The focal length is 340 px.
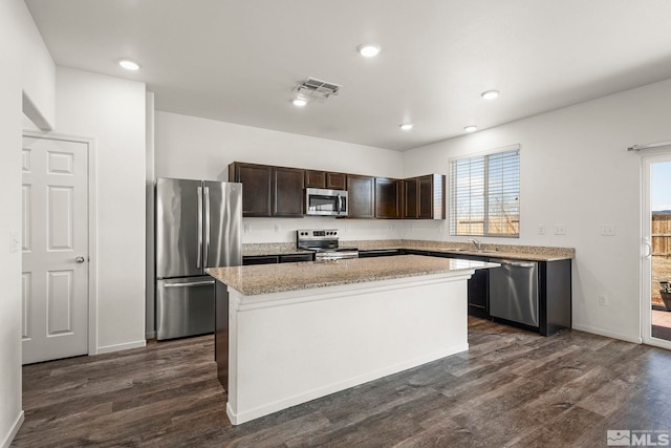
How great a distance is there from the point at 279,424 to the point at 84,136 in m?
3.07

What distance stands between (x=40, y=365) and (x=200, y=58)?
3040mm

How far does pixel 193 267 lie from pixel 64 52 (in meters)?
2.25

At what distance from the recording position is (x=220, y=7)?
7.43ft

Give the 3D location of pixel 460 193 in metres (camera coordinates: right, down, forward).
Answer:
(2.04, -0.49, 5.48)

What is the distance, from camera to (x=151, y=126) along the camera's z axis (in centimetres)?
373

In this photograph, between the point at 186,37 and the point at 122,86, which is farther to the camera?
the point at 122,86

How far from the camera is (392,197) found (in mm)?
6016

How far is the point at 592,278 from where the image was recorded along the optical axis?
3.86 m

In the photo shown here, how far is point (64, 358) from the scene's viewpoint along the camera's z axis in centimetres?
311

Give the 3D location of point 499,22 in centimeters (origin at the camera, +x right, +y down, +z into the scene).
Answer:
(117, -144, 241)

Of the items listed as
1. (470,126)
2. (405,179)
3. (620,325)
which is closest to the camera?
(620,325)

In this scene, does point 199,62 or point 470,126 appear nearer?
point 199,62

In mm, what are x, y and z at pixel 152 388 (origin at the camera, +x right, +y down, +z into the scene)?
(-1373, 1236, 2527)

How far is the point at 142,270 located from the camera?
3.43m

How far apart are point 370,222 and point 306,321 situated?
398 centimetres

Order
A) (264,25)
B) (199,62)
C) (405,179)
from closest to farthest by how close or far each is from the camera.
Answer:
(264,25), (199,62), (405,179)

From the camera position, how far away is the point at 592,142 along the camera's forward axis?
3844 millimetres

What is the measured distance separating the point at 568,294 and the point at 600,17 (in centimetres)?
298

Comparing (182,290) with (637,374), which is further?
(182,290)

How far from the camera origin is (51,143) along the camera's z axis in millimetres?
3041

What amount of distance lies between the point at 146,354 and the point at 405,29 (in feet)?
11.9

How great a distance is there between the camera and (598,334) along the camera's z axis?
379 centimetres
